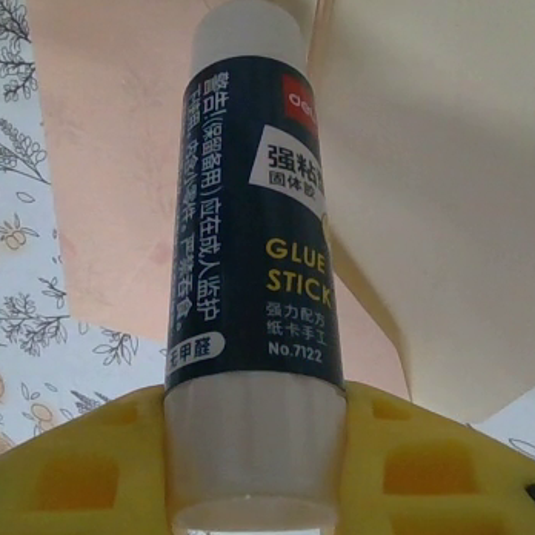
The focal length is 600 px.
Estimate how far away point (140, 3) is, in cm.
14.9
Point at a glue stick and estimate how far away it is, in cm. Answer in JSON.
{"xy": [254, 406], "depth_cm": 7.3}
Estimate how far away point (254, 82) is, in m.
0.10
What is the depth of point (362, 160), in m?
0.14
